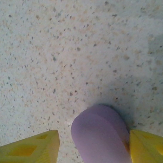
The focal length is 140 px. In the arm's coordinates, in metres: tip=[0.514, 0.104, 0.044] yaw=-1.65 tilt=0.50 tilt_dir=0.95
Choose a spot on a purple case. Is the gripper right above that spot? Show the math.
Purple case: at (100, 141)
Where the gripper would land: (96, 134)
Error right in the image ≈ 0.003 m
Error up in the image ≈ -0.005 m
Image right, in the arm's axes = (cos(yaw), sin(yaw)) = (cos(-1.65), sin(-1.65)) = (-0.079, -0.997)
Image up, in the arm's axes = (-sin(yaw), cos(yaw)) = (0.997, -0.079)
Move = error right · image right + error up · image up = 0.003 · (-0.079, -0.997) + (-0.005) · (0.997, -0.079) = (-0.005, -0.003) m
Target = tip + move = (0.514, 0.104) + (-0.005, -0.003) = (0.509, 0.101) m
Distance to move = √((-0.005)² + (-0.003)²) = 0.006 m
Lined up (within 0.02 m)? 0.006 < 0.02, so yes
